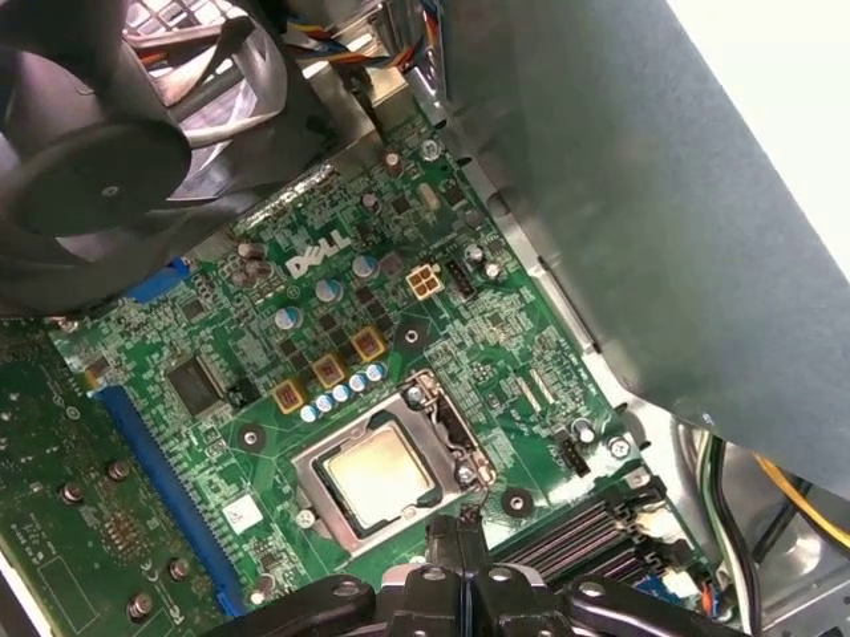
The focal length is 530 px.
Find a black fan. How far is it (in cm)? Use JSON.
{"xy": [101, 206], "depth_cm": 11.1}
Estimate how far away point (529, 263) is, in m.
0.206
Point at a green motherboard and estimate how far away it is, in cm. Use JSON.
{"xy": [355, 370], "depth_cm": 20.2}
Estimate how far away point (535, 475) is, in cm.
20.1
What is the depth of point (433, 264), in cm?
20.0
